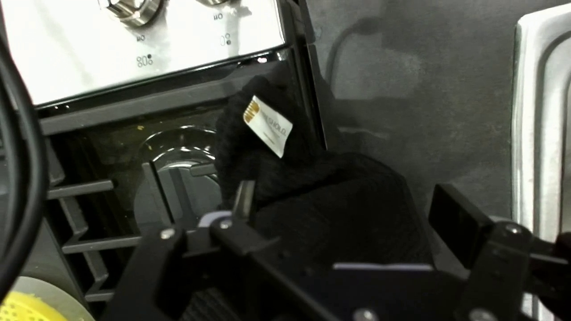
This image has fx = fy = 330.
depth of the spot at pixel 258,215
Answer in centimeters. 22 cm
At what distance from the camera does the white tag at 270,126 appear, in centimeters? 23 cm
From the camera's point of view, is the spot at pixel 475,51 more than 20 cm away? yes
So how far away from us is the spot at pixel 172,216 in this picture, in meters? 0.31 m
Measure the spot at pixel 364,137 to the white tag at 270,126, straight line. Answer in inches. 6 in
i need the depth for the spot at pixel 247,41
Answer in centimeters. 25 cm
